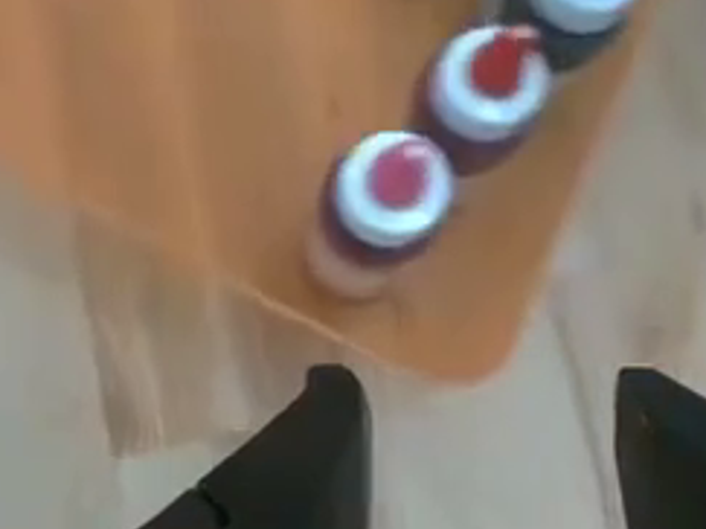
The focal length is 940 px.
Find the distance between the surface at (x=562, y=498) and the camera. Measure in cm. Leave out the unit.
32.2
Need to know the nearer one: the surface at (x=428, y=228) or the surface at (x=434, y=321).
surface at (x=428, y=228)
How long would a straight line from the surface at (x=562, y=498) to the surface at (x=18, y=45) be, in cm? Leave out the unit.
24.3
